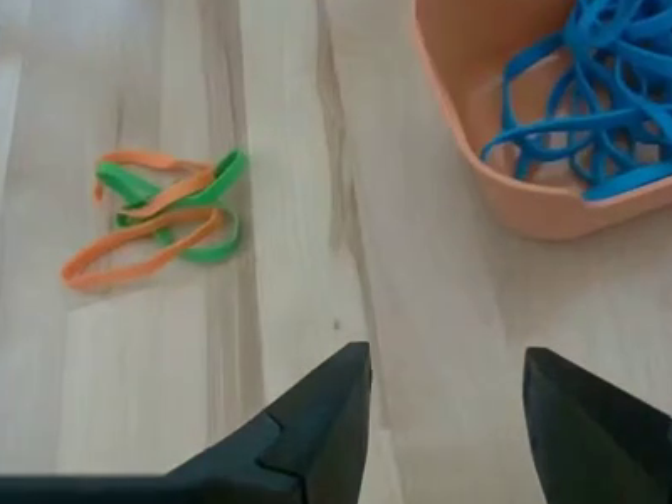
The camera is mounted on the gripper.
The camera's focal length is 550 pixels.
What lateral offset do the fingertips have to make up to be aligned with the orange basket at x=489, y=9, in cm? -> Right: 2.3 cm
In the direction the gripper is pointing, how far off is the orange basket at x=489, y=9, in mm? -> 133 mm
